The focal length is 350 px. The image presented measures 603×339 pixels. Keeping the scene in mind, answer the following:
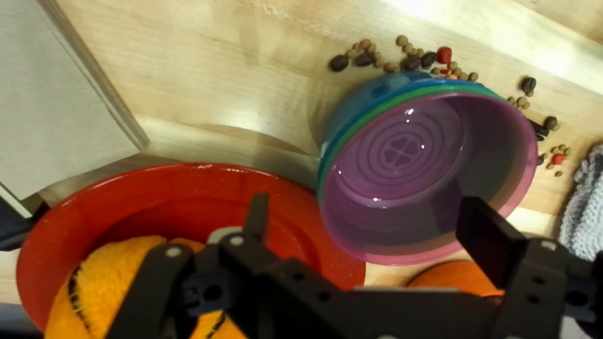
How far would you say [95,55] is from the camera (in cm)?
18.2

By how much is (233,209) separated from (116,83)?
111 millimetres

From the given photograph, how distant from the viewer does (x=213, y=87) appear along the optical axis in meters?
0.200

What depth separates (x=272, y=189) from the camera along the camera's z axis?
0.223 m

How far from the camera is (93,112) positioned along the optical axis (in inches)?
7.40

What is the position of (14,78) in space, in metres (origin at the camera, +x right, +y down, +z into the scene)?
(-0.144, -0.046, 0.173)

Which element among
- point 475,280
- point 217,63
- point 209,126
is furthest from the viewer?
point 475,280

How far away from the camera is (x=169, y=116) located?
0.207 m

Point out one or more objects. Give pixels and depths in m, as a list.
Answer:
- red plate (216, 181): 0.213 m
- grey knit cloth (586, 203): 0.294 m
- orange bowl (455, 276): 0.317 m
- plush orange pumpkin (113, 263): 0.201 m

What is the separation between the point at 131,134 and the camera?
200 mm

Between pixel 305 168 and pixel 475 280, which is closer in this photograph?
pixel 305 168

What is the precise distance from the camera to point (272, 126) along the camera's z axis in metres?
0.220

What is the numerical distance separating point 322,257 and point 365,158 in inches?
3.86

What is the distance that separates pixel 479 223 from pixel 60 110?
8.40 inches

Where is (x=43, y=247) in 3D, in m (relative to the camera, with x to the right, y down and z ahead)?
(-0.167, 0.051, 0.224)

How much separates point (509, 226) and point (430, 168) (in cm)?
11.4

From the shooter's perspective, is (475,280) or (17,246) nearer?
(17,246)

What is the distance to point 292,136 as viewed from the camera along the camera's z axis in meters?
0.226
